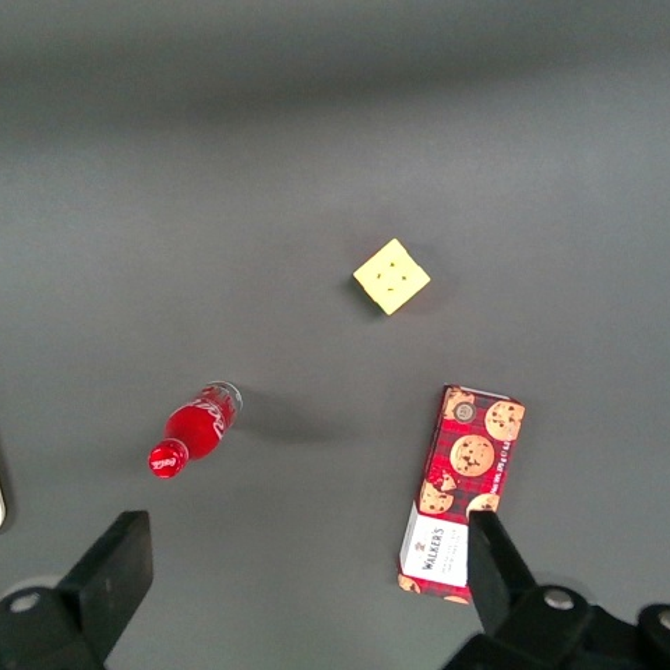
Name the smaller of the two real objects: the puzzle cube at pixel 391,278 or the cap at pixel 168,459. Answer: the cap
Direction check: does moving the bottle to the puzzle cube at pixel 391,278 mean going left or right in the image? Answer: right
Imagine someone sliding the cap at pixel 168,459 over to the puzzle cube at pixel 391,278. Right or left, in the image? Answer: right
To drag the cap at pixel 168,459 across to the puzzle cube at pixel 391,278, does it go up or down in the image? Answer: up
